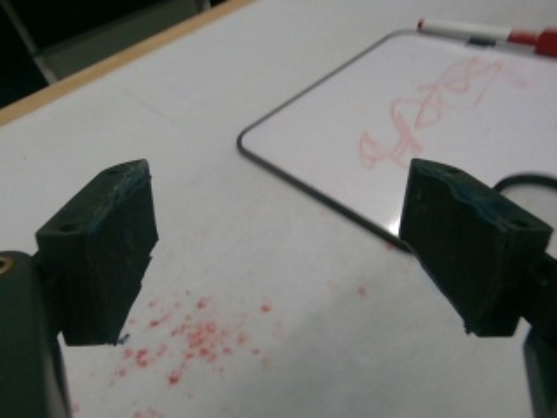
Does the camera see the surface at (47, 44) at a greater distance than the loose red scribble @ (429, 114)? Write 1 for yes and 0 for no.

1

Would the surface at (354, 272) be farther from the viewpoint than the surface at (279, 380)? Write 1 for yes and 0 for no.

1

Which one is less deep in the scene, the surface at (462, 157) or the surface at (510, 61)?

the surface at (462, 157)

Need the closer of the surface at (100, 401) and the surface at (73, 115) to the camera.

the surface at (100, 401)

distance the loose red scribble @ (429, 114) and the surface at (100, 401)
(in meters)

0.255 m

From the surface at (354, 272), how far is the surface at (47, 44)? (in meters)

1.653 m

